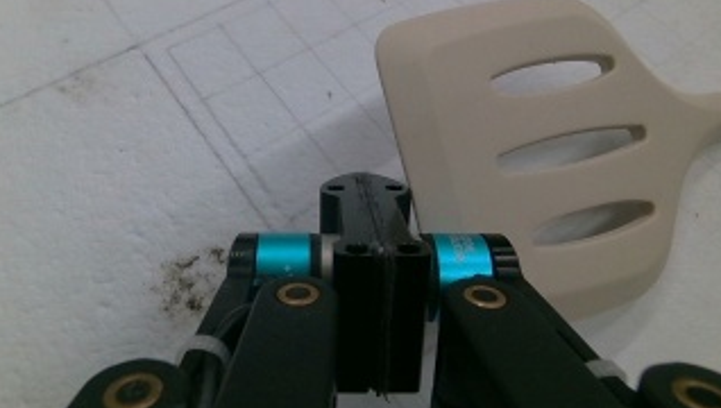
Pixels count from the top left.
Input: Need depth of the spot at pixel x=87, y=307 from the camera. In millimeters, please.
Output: The spot at pixel x=87, y=307 sits about 114 mm away.
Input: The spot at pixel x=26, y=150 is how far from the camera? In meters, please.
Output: Its depth is about 0.128 m.
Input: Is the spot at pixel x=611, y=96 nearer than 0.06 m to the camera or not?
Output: no
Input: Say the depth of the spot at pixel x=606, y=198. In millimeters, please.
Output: Looks like 136 mm.
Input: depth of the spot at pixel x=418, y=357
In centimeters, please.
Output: Its depth is about 8.2 cm.
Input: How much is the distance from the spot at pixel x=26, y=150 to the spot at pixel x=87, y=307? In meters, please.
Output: Around 0.051 m, point to point.
